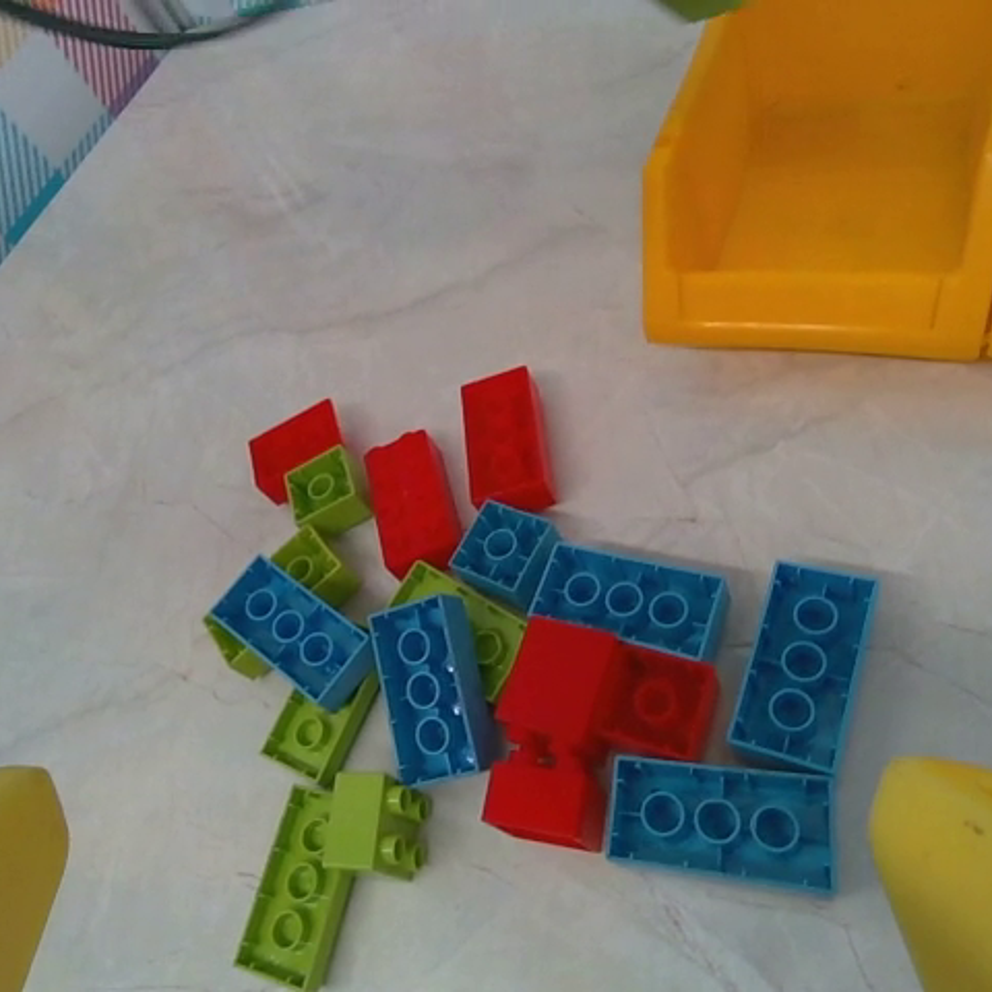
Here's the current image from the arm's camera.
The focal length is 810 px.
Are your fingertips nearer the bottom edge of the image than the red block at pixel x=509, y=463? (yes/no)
Yes.

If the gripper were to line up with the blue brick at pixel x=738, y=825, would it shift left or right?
Right.

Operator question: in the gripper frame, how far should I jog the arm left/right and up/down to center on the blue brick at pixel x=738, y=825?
Right by 8.2 centimeters; down by 11.6 centimeters.

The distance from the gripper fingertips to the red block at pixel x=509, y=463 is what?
Around 25.0 centimeters.

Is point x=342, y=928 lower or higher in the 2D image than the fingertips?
Lower.

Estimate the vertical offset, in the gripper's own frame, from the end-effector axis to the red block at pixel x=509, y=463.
Down by 6.3 centimeters.

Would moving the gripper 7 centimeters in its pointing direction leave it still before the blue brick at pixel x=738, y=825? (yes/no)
Yes.

